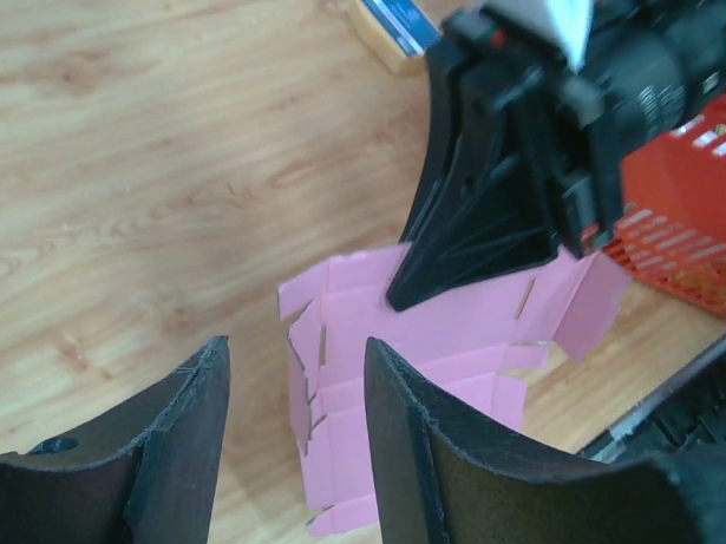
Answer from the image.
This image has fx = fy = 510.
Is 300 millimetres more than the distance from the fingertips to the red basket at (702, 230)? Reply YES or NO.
NO
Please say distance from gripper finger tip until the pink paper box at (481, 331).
~18.4 centimetres
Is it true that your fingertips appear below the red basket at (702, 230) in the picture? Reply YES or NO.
YES
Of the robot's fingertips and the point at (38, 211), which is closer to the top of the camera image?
the point at (38, 211)
